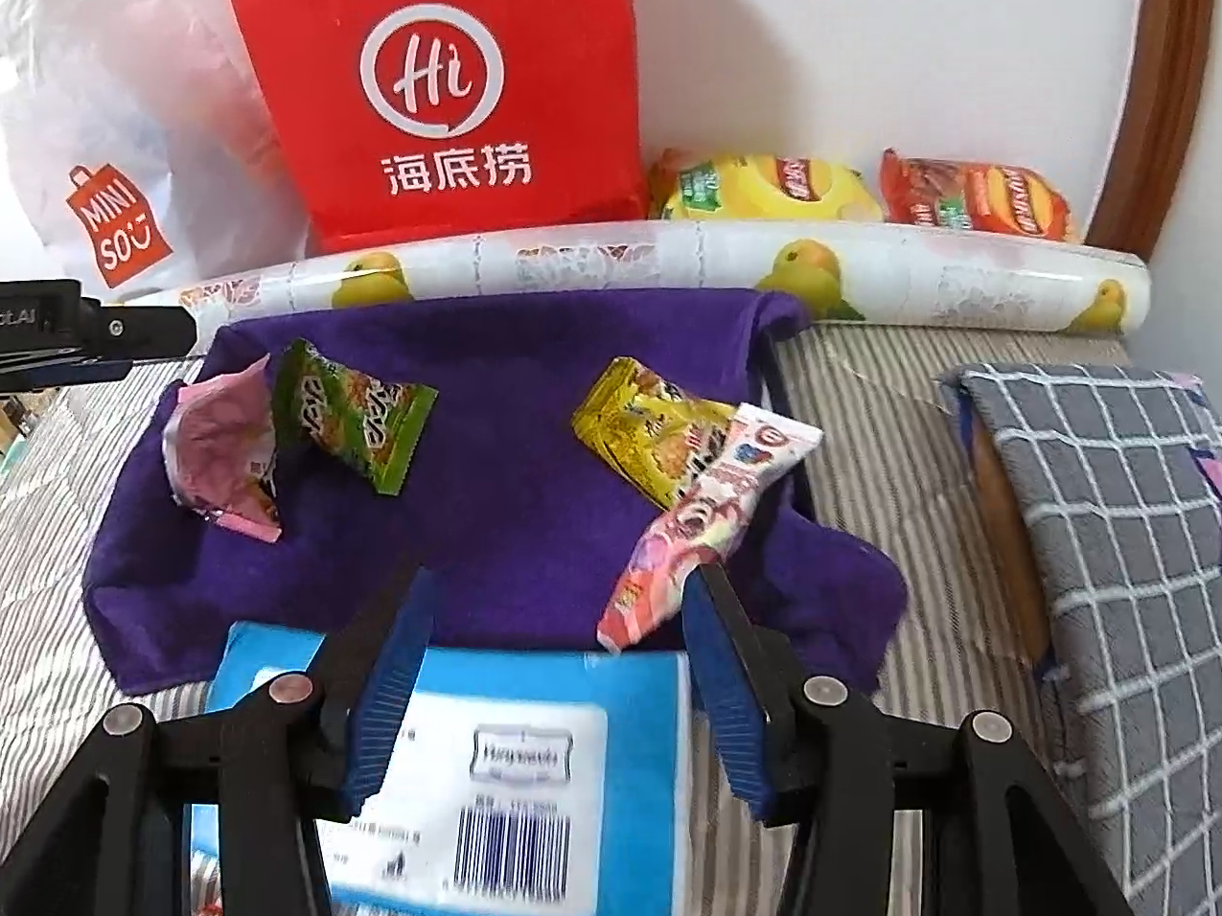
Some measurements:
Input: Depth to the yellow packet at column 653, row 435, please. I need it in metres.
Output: It's about 0.239 metres away.
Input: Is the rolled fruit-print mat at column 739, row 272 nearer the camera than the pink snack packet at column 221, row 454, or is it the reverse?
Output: The pink snack packet.
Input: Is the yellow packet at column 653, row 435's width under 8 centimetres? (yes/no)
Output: yes
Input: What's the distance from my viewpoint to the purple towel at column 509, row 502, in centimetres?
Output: The depth is 27.1 centimetres.
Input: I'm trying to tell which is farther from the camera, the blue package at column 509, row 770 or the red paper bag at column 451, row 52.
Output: That would be the red paper bag.
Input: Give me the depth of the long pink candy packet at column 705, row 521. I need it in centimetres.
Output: 21.1 centimetres or so.
